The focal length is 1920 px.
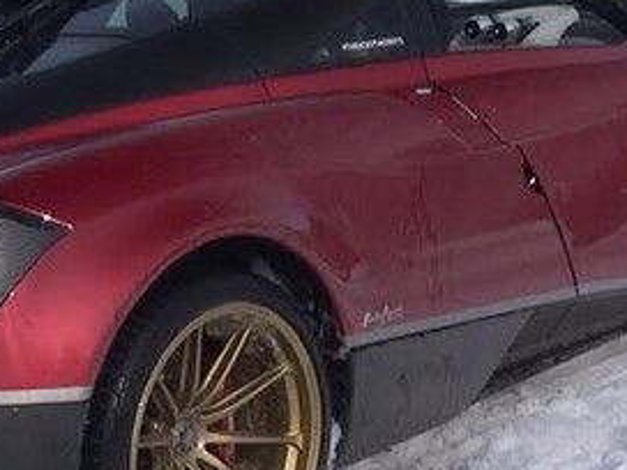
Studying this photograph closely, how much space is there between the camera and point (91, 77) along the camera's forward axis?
4183mm

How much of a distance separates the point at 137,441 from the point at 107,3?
4.63 feet

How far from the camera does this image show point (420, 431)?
4.49 metres

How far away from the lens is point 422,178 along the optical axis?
4.31 m

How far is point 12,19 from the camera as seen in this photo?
4859 millimetres

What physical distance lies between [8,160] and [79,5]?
1.06 metres

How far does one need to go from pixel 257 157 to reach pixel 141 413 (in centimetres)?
60

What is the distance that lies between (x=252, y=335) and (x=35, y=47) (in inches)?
43.3

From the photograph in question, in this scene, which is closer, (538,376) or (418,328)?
(418,328)

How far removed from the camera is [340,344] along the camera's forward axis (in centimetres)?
413

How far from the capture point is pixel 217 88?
4.18 metres

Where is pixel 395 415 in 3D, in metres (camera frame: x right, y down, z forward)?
(0.18, 0.40, 4.32)

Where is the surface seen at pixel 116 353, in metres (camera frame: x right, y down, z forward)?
(-0.38, 0.23, 3.69)

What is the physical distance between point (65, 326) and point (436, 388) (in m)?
1.14

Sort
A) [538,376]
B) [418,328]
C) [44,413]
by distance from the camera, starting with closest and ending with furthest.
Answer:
1. [44,413]
2. [418,328]
3. [538,376]

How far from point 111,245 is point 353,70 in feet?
3.31

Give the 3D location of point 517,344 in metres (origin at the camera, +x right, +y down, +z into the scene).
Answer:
(0.49, 0.26, 4.72)

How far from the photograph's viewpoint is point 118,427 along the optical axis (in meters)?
3.69

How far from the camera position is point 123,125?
4039 mm

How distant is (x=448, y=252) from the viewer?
4347 mm

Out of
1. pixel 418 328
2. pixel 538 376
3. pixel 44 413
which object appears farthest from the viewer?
pixel 538 376

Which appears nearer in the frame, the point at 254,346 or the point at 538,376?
the point at 254,346

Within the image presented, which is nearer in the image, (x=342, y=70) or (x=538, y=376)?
(x=342, y=70)
